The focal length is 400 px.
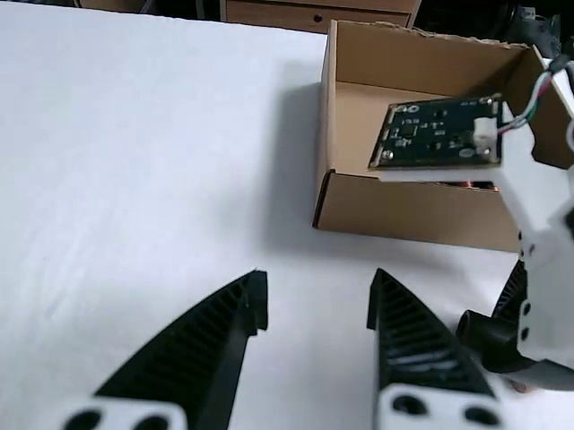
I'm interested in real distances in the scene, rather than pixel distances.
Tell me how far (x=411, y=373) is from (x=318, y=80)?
0.311 metres

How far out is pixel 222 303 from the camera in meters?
0.113

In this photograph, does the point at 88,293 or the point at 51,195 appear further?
the point at 51,195

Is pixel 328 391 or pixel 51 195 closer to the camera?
pixel 328 391

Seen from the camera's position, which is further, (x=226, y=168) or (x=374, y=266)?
(x=226, y=168)

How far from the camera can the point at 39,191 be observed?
250mm

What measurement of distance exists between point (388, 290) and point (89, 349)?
150 mm

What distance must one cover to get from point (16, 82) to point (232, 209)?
211mm

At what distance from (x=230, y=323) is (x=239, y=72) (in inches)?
11.47

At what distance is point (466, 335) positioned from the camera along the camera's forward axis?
0.652 feet

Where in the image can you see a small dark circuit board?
[439,133]

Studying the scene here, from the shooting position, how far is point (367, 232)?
0.819 ft

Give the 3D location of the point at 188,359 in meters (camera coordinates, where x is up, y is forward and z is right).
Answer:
(-0.033, 0.092, -0.022)

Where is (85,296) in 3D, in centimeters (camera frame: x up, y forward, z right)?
(-4.2, 21.0, -10.4)

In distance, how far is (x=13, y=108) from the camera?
295 millimetres

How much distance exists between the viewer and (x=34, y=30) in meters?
0.363

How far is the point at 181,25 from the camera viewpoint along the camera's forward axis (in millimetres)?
390

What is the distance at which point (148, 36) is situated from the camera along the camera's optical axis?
1.228ft
